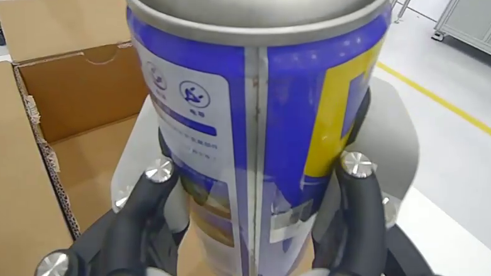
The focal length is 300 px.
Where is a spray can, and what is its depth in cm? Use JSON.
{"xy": [259, 6], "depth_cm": 5.5}
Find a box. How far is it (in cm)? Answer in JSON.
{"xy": [2, 158], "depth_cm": 25.9}
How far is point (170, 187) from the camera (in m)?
0.08
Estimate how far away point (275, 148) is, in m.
0.07
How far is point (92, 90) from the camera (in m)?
0.46
